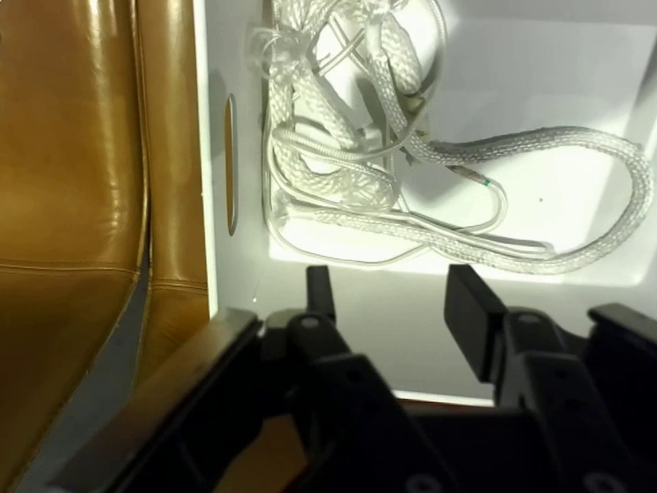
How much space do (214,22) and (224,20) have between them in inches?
0.80

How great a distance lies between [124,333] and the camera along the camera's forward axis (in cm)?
44.4

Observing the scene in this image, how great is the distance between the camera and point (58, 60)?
396 millimetres

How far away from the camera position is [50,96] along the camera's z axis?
0.409m

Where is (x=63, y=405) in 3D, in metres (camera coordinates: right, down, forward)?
(-0.197, 0.118, 0.365)

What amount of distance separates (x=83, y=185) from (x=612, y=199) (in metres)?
0.463

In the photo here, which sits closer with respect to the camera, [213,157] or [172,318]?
[213,157]

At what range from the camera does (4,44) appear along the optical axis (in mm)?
391

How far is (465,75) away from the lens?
1.308 ft

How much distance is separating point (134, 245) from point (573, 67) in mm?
399

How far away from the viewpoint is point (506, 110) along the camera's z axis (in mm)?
410

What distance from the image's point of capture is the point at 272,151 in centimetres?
42.6

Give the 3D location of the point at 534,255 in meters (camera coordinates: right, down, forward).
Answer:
(0.188, 0.008, 0.467)

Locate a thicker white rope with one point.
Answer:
[553,137]

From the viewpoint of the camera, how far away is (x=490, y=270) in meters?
0.475

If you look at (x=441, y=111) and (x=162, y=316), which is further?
(x=162, y=316)

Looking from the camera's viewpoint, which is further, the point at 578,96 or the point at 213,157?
the point at 578,96

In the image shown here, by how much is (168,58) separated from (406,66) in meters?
0.188
